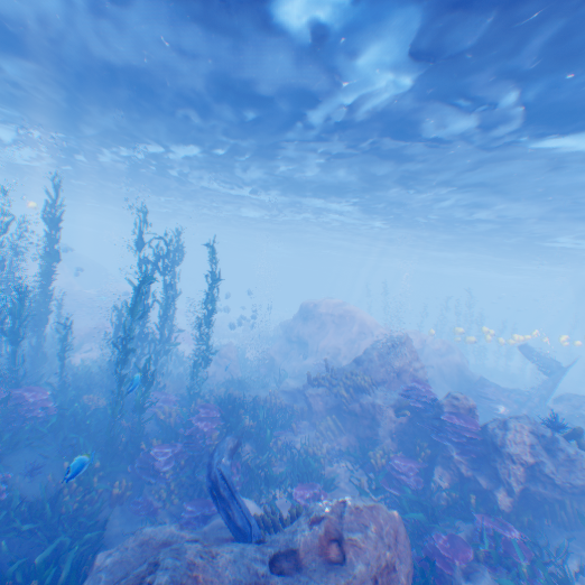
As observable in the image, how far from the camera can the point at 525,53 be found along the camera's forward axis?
920cm

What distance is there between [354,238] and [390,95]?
100 ft

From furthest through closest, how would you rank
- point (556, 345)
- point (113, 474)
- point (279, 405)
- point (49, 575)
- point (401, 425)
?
point (556, 345)
point (279, 405)
point (401, 425)
point (113, 474)
point (49, 575)

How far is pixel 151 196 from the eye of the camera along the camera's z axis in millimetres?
33369

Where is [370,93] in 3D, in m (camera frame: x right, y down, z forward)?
(2.57, -6.64, 11.82)

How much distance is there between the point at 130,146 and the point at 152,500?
59.2 ft

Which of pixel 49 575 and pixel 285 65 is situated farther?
pixel 285 65

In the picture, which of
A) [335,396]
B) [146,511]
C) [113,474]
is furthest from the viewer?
[335,396]

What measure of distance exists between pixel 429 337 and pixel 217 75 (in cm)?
1950

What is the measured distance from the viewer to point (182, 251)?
758 inches

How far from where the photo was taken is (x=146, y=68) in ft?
39.0

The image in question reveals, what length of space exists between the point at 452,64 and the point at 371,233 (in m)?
28.1

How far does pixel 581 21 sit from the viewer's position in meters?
8.04

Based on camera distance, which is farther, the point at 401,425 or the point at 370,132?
the point at 370,132

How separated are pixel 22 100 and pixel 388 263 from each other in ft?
194

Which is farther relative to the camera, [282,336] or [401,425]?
[282,336]

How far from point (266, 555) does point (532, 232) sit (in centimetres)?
3065

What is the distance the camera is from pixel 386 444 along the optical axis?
12.0 meters

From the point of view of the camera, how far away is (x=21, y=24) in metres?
10.2

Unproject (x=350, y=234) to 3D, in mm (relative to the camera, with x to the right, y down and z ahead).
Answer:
(6364, -6536, 40191)

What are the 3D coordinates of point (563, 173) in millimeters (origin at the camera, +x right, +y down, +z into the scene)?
(12103, -5392, 16379)

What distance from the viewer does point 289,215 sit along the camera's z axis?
111 feet

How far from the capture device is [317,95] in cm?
1233
